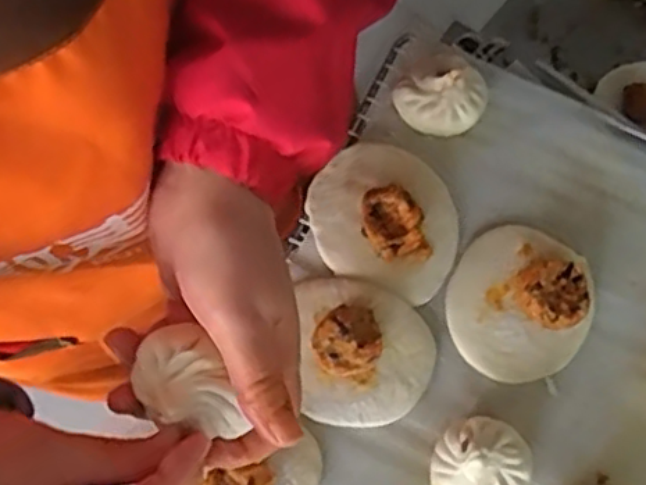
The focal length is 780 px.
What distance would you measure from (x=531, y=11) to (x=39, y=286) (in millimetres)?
491

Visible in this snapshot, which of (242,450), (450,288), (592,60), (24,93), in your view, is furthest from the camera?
(592,60)

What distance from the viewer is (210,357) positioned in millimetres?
340

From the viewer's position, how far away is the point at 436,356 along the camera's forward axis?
0.479 meters

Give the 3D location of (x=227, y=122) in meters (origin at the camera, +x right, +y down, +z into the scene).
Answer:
(-0.040, -0.050, 0.327)

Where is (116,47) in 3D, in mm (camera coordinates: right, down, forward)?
(-72, -68, 278)

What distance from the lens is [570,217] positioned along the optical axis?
1.651 ft

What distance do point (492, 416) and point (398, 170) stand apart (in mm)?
169

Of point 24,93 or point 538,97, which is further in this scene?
point 538,97

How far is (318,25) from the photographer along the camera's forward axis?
32.6 centimetres

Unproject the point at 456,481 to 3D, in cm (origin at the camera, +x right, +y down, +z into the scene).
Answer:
(7.4, 13.2, 43.1)

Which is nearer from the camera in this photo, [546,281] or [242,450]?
[242,450]

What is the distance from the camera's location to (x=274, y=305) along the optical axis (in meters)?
0.336

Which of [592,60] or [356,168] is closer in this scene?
[356,168]

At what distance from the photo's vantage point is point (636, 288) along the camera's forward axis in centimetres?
48.6

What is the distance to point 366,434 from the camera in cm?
46.9

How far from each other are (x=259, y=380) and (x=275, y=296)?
36 millimetres

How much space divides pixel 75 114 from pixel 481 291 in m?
0.287

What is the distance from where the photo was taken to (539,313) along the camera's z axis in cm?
46.0

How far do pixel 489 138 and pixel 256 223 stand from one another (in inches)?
9.61

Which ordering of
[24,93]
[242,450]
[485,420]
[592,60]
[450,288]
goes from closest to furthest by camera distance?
[24,93]
[242,450]
[485,420]
[450,288]
[592,60]

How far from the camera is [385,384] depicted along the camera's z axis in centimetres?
47.1

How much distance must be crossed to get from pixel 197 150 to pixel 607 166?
0.996ft
